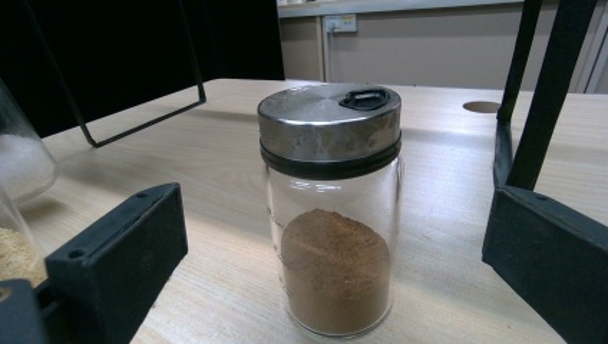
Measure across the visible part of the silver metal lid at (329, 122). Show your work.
Actual size ≈ 5.0 cm
Endpoints: (260, 122), (399, 122)
Size in the image = 399 - 260 = 139 px
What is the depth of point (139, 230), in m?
0.070
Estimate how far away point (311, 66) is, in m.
1.840
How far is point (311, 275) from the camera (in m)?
0.132
